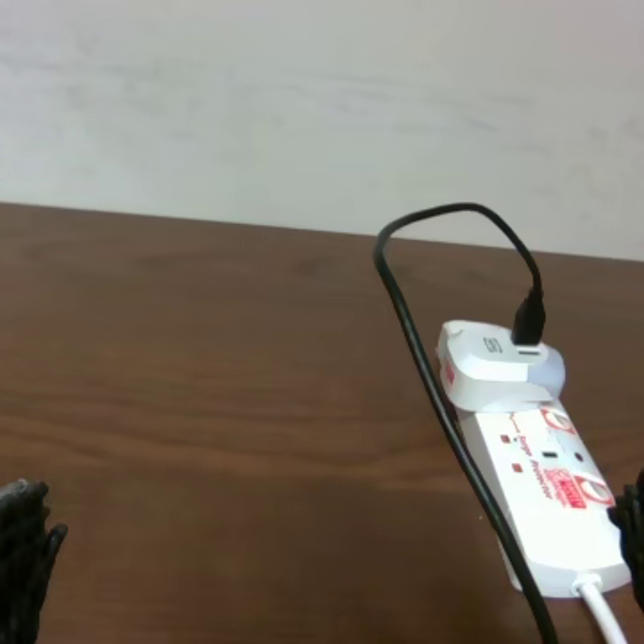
[request] If the gripper moves 10 centimetres in the direction it points, is it still short of the white adapter at (501,378), or not?
[reply] Yes
[request] Where's the white adapter at (501,378) relative to the claw, left or right? Reply in plain English.
[reply] Right, as far as I can tell.
